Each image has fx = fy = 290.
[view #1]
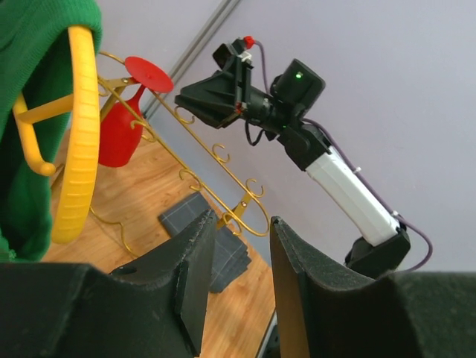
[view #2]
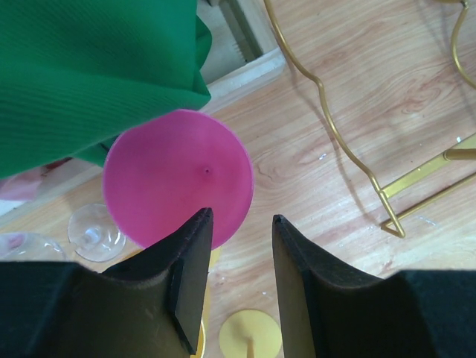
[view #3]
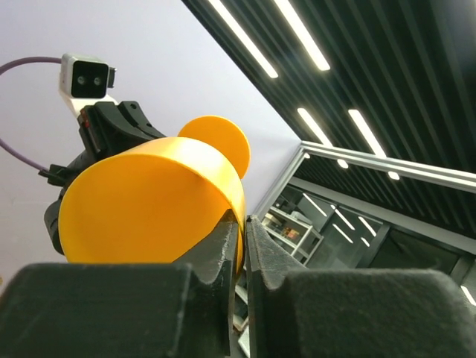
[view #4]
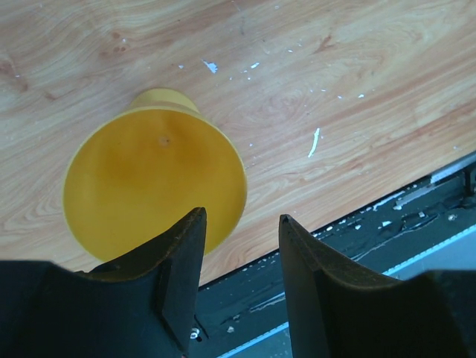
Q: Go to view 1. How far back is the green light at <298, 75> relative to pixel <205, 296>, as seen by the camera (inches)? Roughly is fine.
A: roughly 14 inches
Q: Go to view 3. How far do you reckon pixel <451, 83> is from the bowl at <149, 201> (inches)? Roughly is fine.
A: roughly 91 inches
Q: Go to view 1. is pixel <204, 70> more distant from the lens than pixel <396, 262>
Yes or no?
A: yes
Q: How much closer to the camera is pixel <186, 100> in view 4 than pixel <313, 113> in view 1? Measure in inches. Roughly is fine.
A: 20 inches
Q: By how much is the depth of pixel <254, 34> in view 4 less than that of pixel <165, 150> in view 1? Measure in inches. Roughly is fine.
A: 25 inches
